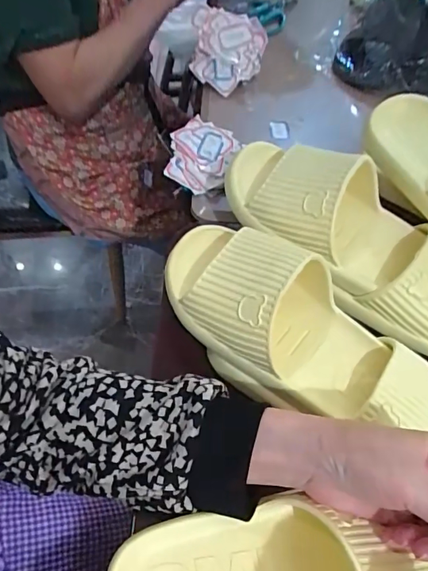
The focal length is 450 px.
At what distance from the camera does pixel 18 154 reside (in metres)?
0.883

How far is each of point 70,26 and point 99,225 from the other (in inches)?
12.91

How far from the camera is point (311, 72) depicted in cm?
76.9

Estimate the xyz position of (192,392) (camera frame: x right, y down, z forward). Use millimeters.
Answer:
(-15, 77, 305)

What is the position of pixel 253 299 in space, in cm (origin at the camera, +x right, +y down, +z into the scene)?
(2.9, 1.4, 34.9)

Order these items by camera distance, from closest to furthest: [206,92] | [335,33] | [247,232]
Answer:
[247,232], [206,92], [335,33]

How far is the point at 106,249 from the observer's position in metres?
1.444

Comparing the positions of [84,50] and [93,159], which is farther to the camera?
[93,159]

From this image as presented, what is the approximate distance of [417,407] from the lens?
1.145ft

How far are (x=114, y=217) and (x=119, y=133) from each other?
15.7cm

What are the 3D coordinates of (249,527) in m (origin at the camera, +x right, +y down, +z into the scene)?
(0.026, 0.176, 0.305)

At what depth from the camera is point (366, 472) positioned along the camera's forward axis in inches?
9.78

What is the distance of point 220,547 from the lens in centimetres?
29.6

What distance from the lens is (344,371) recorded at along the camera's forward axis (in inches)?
14.82

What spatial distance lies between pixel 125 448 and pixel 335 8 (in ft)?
3.346

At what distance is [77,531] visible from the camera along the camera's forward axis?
0.490 m

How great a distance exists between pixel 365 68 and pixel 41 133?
54.8cm

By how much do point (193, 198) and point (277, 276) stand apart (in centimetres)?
23.2

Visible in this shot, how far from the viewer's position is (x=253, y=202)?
0.466m

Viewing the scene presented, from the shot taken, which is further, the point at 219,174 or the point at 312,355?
the point at 219,174

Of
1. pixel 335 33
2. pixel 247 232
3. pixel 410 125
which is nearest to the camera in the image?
pixel 247 232

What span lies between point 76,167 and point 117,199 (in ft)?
0.306

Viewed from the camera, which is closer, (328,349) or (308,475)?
(308,475)
